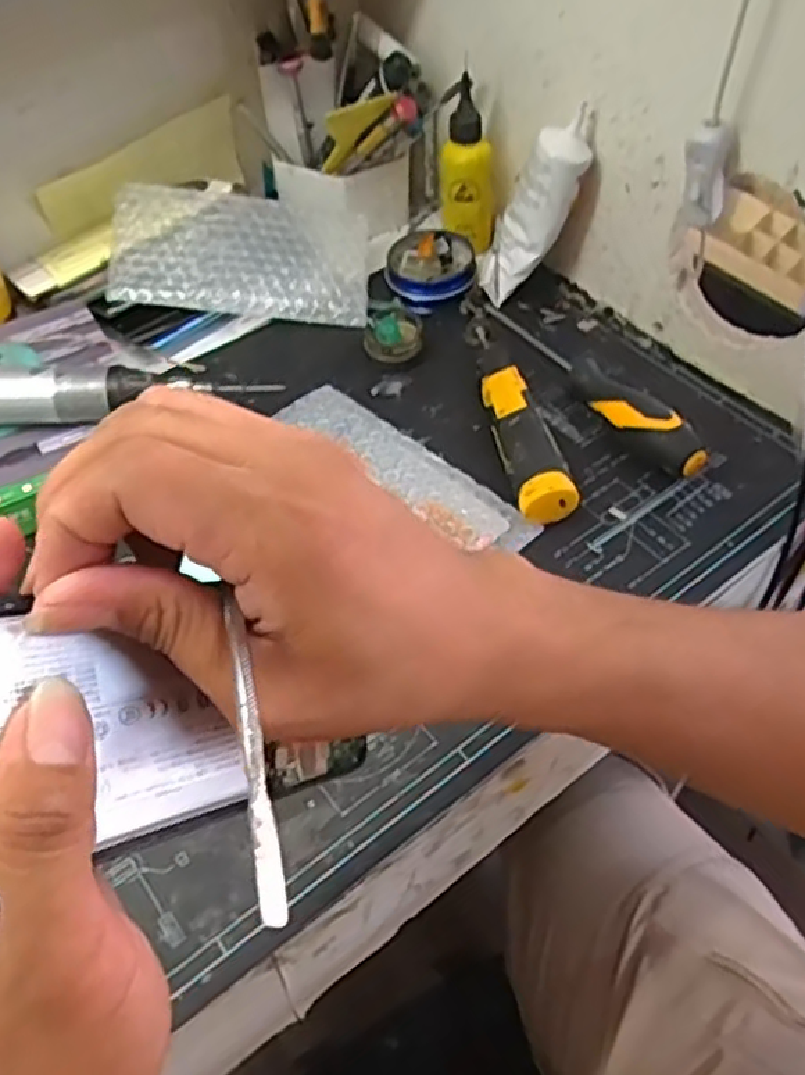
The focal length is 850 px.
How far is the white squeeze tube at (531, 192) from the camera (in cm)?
55.4
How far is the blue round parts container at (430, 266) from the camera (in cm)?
60.0
